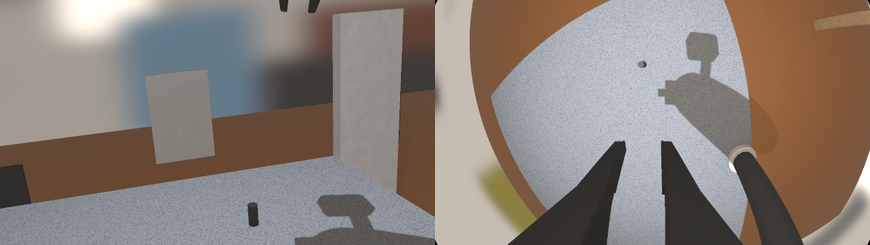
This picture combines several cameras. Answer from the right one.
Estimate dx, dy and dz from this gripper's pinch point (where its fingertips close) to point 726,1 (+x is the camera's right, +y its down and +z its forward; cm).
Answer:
(63.6, -104.6, 82.1)

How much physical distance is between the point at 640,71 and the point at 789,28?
1612 millimetres

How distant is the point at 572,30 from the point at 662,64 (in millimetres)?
292

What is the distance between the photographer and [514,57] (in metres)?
1.418

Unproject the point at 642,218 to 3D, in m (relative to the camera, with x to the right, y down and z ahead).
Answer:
(-0.041, 0.399, 0.557)

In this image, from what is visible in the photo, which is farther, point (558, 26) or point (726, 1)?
point (558, 26)

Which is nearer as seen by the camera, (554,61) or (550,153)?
(554,61)

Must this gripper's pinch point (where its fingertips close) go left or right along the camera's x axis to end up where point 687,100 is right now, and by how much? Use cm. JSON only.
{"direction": "right", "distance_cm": 9.3}

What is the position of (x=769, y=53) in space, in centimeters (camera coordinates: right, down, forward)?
(103.9, -61.5, 99.7)

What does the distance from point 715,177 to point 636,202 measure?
0.303 metres

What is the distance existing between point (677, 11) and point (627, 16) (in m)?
0.127

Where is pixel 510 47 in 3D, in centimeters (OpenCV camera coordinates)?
(-210.4, -111.0, 137.6)

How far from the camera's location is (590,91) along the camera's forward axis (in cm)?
40.8

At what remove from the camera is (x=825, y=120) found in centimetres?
101.4

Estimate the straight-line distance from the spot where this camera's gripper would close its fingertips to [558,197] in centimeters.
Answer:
81.6

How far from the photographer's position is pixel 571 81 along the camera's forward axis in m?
0.409

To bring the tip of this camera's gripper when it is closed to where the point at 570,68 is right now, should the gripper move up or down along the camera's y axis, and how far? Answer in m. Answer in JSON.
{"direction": "up", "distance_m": 0.176}

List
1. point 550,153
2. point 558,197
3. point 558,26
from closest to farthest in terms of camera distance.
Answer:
point 550,153
point 558,197
point 558,26

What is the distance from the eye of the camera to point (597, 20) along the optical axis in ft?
1.105

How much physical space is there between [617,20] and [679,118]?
0.307m

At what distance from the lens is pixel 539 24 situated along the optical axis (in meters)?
1.224

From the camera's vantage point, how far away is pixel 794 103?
107.9 cm

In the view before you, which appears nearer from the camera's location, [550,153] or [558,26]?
[550,153]

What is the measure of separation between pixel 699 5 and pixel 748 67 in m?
1.086

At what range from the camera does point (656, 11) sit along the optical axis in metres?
0.310

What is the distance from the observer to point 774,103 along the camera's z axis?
1131 millimetres

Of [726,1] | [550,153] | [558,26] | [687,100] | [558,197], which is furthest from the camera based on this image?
[558,26]
